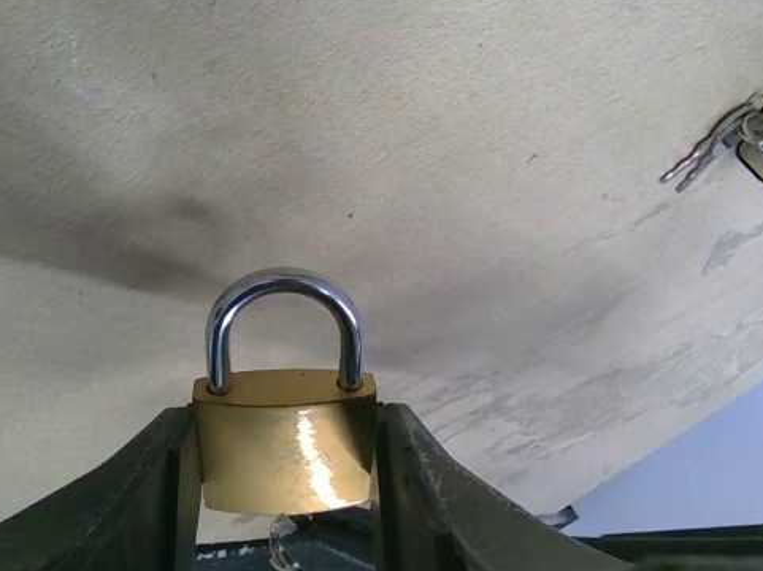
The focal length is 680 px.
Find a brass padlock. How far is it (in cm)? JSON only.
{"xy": [281, 417], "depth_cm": 13.6}
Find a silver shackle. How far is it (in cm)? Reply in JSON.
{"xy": [273, 279], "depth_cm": 12.5}
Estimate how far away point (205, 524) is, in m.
0.292
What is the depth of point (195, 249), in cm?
15.5
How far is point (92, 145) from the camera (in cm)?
12.1
